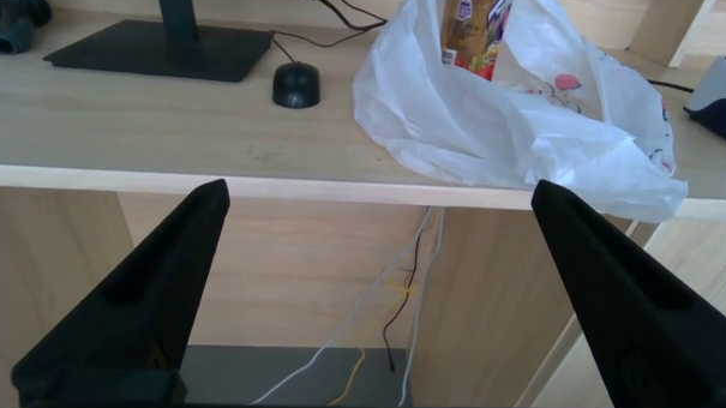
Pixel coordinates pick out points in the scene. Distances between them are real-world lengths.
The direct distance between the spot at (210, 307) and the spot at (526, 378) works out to 86.2 cm.
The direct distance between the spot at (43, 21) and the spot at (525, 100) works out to 65.0 cm.
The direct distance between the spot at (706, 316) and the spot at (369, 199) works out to 24.1 cm.
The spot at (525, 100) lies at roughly 23.7 cm from the camera.
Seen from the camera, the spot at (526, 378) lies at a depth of 53.9 cm.
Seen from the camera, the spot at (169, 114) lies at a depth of 37.6 cm.
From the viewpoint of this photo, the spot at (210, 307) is 110.0 cm away.
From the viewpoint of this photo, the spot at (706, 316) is 7.9 cm away.
